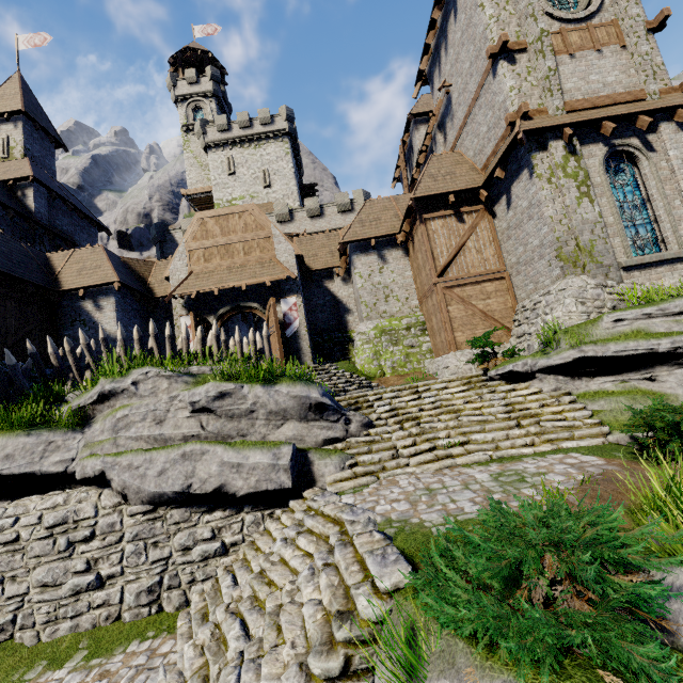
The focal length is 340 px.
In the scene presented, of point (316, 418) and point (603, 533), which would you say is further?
point (316, 418)

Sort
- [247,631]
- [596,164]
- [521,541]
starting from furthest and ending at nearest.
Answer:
[596,164] → [247,631] → [521,541]

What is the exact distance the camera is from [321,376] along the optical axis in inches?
542

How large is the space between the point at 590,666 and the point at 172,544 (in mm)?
7919

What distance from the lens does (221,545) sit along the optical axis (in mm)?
7750

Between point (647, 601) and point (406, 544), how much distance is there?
252 centimetres

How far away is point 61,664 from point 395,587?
23.7ft

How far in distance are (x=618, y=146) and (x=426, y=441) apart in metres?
12.0

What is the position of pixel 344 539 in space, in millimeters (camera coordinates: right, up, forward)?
(42, -3111, 5367)

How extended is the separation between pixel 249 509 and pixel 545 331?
963 centimetres

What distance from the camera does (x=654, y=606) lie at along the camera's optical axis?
2.55 metres

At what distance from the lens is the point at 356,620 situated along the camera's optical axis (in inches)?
145

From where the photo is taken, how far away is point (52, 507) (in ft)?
24.7

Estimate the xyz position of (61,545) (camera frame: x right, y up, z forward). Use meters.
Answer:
(-5.92, -4.32, 7.22)

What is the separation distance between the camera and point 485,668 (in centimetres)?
255

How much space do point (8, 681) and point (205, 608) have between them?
11.5 feet

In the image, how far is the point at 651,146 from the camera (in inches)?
457

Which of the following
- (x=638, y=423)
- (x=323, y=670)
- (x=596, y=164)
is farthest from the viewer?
(x=596, y=164)

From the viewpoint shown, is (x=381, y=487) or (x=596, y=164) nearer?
(x=381, y=487)

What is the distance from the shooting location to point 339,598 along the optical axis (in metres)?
4.15

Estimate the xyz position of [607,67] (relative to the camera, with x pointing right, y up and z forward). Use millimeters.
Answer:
(9423, 9688, 12086)

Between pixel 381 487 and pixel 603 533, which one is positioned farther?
pixel 381 487

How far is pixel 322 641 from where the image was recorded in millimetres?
3717
